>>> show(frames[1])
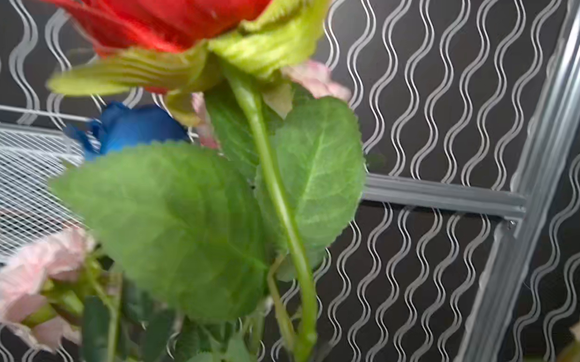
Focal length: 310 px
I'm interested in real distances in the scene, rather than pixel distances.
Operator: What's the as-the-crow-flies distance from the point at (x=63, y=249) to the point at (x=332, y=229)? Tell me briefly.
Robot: ~18.6 centimeters
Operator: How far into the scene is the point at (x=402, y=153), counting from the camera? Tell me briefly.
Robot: The depth is 45.4 centimeters.
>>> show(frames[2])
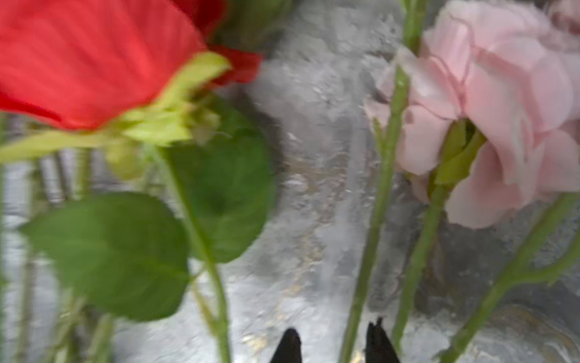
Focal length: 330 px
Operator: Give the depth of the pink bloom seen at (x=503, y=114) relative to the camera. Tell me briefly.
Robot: Depth: 8.6 centimeters.
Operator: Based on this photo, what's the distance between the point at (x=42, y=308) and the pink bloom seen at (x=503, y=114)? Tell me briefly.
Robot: Approximately 22.4 centimeters.
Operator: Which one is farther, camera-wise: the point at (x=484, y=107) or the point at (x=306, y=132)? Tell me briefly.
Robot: Probably the point at (x=306, y=132).
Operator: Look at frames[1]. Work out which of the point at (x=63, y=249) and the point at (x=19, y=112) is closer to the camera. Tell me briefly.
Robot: That would be the point at (x=63, y=249).
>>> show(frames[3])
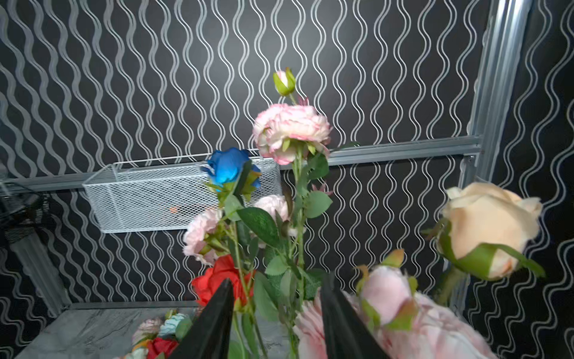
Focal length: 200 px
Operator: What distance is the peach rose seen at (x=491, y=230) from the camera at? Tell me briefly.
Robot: Maybe 12.3 centimeters.
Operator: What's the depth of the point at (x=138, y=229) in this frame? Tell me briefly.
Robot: Depth: 41.4 centimeters.
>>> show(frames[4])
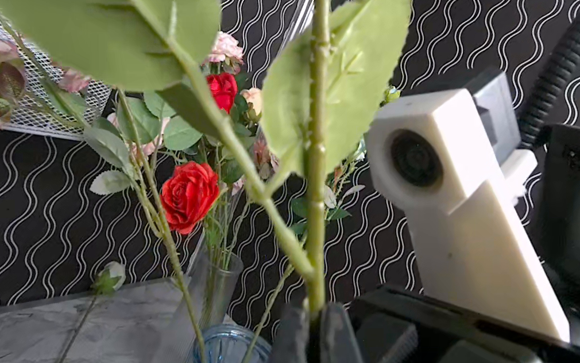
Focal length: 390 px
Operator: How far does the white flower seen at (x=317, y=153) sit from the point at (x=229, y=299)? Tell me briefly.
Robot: The distance is about 59.1 centimeters.
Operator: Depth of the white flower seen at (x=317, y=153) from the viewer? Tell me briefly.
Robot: Roughly 8.7 centimeters from the viewpoint.
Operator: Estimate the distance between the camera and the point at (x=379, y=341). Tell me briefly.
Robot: Maybe 13.5 centimeters.
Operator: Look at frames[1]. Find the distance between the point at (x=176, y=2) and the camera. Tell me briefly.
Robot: Around 6.4 centimeters.
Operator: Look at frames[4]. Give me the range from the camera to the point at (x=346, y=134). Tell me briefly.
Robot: Around 9.5 centimeters.
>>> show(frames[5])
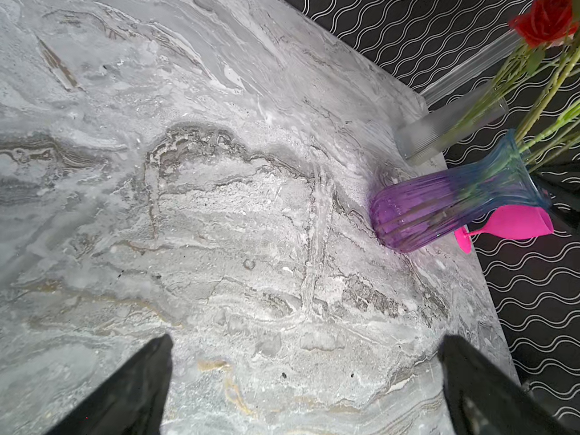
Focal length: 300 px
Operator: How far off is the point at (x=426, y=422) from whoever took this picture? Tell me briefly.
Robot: About 42.0 centimeters from the camera.
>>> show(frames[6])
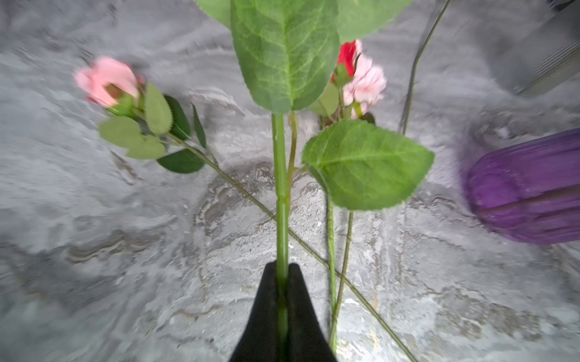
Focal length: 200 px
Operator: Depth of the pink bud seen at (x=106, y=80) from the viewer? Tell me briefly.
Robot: Depth: 22.1 centimeters.
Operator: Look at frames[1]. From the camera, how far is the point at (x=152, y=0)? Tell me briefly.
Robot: I'd say 6.4 centimeters.
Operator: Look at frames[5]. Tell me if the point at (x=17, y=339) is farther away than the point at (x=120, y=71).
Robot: No.
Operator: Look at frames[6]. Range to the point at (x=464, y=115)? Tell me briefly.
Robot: It's 31.3 centimeters away.
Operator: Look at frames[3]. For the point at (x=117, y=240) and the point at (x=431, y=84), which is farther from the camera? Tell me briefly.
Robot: The point at (x=117, y=240) is the more distant one.
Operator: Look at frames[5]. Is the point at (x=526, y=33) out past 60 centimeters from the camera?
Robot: No.
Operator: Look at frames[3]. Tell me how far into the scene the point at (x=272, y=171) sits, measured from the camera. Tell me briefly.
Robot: 37.1 centimeters or so.
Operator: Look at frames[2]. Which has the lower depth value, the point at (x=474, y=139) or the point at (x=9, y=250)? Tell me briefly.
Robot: The point at (x=474, y=139) is nearer.
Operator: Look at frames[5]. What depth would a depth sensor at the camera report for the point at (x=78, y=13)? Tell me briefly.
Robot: Close to 29.0 centimeters.
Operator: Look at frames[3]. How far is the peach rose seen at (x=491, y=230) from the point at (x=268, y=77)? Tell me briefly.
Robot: They're about 43.2 centimeters apart.
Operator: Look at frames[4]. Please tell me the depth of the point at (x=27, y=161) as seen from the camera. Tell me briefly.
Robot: It's about 61.8 centimeters away.
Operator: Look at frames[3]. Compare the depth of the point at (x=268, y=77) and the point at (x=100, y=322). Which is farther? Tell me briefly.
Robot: That's the point at (x=100, y=322).
